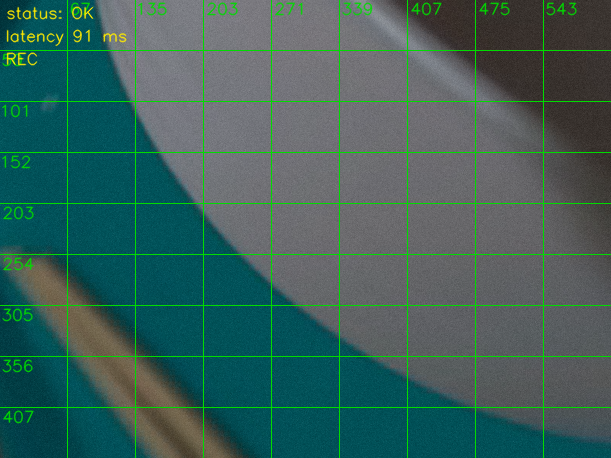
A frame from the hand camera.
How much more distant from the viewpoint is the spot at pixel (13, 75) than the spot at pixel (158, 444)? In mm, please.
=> About 56mm
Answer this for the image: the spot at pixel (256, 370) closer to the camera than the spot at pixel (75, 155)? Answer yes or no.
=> Yes
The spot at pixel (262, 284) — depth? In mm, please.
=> About 221mm
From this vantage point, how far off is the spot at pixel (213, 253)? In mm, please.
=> About 230mm
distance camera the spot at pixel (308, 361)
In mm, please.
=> About 211mm
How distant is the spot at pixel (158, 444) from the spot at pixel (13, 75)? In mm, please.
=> About 121mm
